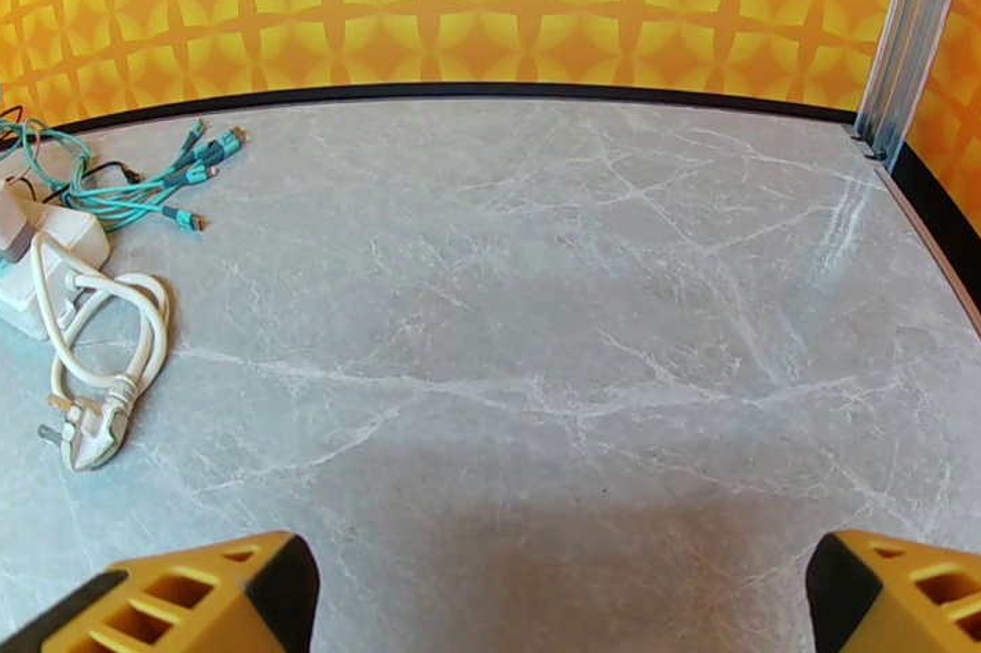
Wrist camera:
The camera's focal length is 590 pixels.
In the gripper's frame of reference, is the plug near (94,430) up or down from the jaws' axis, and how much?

5.7 cm down

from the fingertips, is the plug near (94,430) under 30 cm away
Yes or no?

yes

